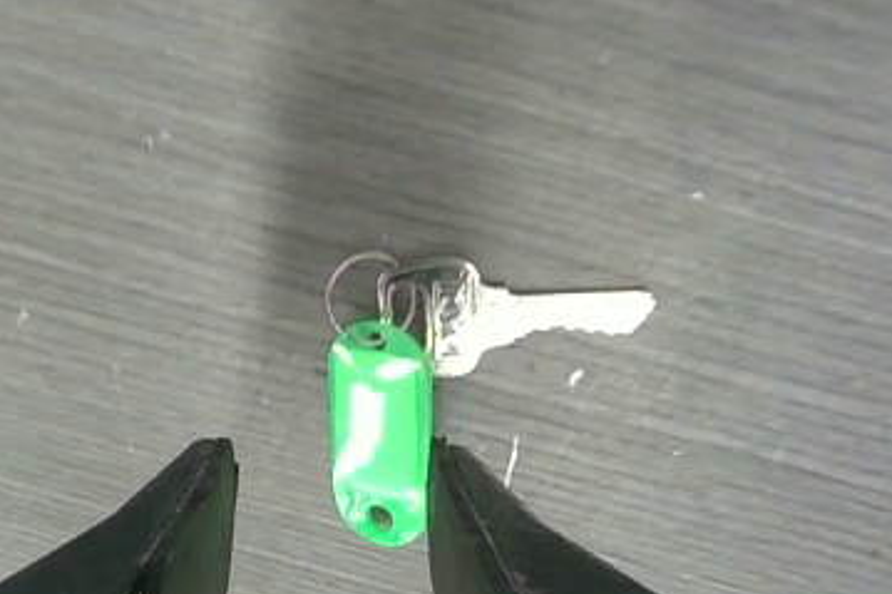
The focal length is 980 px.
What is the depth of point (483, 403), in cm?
19.8
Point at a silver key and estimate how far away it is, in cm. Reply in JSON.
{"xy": [473, 319], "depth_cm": 19.2}
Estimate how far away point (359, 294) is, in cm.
19.3
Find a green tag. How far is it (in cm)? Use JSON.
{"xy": [381, 369], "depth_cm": 18.7}
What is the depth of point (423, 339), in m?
0.194
